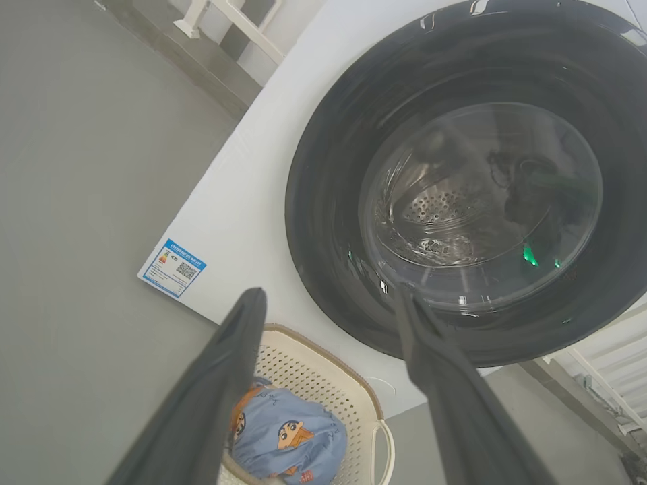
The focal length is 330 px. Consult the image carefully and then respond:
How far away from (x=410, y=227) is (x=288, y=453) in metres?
0.344

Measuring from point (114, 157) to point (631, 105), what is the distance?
2.606ft

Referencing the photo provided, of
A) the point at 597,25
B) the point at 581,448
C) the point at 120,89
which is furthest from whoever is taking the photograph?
the point at 581,448

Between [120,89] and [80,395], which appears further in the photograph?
[120,89]

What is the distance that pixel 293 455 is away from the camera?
0.440 metres

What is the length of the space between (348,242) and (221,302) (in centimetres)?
24.4

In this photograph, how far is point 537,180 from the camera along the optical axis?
39.4 centimetres

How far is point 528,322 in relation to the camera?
45.4 cm

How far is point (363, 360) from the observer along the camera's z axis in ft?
1.936

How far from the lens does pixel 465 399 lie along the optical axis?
0.224 ft

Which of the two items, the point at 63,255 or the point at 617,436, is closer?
the point at 63,255

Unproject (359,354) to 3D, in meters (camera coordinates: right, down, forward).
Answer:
(0.064, 0.197, 0.582)

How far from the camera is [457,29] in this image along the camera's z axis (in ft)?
0.911

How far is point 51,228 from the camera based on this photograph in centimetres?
49.9

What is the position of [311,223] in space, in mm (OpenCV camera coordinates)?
(-14, -23, 404)

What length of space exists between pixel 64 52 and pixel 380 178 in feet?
2.692

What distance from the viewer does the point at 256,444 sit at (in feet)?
1.441

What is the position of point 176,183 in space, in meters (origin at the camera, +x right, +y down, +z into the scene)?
(-0.315, -0.127, 0.726)

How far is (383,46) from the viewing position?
29.7 centimetres

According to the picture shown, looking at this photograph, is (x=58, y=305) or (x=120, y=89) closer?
(x=58, y=305)

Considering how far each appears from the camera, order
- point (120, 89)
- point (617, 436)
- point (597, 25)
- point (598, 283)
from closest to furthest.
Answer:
point (597, 25) → point (598, 283) → point (120, 89) → point (617, 436)

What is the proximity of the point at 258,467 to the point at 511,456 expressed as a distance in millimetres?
463

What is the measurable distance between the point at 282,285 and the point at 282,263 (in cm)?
4.2
